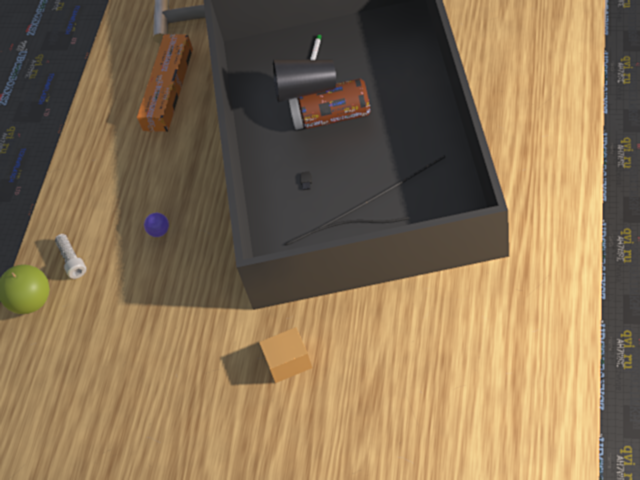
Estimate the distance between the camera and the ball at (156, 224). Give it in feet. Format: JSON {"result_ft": 5.9}
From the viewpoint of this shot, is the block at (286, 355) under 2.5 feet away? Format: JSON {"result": false}
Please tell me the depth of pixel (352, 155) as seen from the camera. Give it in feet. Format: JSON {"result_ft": 6.1}
